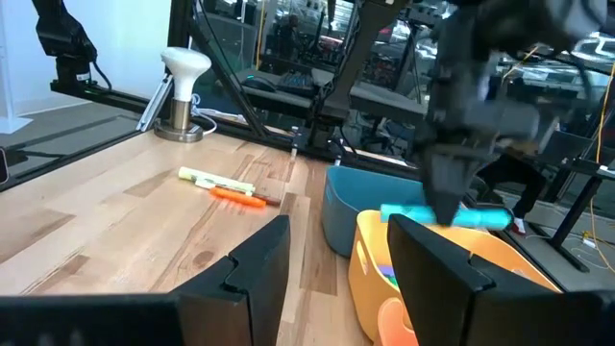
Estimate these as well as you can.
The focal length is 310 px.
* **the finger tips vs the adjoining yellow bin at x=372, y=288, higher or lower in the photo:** Higher
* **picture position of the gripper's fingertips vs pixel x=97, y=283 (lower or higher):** Higher
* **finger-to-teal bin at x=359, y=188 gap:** 406 millimeters
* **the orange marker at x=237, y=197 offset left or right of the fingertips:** Left by 120 millimeters
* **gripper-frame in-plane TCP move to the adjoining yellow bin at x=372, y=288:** Right by 47 millimeters and down by 142 millimeters
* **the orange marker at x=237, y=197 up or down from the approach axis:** Down
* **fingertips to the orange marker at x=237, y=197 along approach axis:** 336 millimeters
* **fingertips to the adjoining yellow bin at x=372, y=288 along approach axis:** 133 millimeters
